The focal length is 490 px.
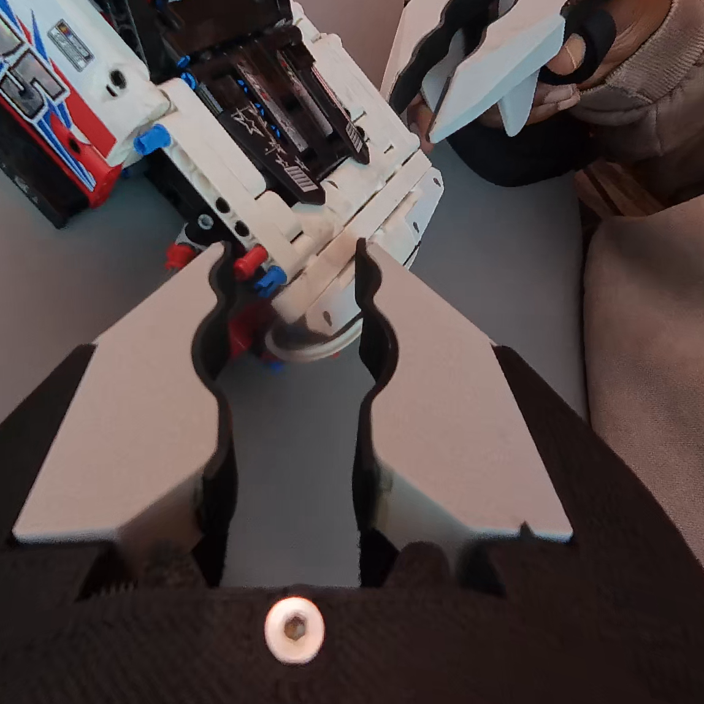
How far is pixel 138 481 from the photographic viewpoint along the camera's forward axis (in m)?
0.069

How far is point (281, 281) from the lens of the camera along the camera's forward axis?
0.434ft

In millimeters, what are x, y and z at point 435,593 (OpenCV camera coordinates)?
(8, 25, 59)

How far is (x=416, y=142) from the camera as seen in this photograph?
18.4 cm

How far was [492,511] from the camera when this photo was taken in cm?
7.2

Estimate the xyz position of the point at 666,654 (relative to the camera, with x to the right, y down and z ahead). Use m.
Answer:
(0.032, 0.031, 0.061)

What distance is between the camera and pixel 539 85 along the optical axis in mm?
254

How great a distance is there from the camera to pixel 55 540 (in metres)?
0.062

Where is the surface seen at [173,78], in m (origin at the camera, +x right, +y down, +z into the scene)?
(-0.049, -0.075, 0.120)

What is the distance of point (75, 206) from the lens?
0.137 metres

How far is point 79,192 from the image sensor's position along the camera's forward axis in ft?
0.451

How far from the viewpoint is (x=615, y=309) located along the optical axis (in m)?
0.313
